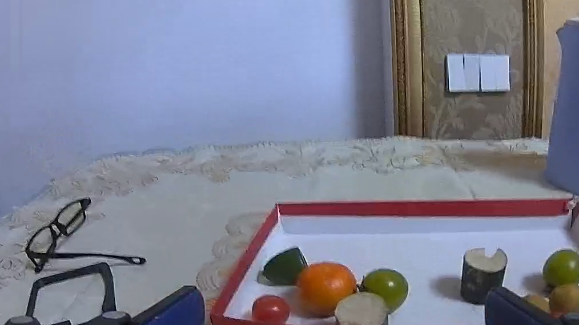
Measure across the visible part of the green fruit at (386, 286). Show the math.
True size ≈ 3.3 cm
Opposite edges: (369, 273), (405, 300)
Size in the image = √((405 − 369)² + (300 − 273)²) = 45 px
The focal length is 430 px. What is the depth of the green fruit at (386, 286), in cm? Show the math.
Distance = focal length × true size ÷ size in the image = 430 × 3.3 ÷ 45 = 31.5 cm
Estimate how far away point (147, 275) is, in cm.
37.3
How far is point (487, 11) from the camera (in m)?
0.948
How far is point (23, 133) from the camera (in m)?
0.933
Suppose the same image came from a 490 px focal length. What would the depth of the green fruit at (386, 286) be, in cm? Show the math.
Distance = focal length × true size ÷ size in the image = 490 × 3.3 ÷ 45 = 35.9 cm
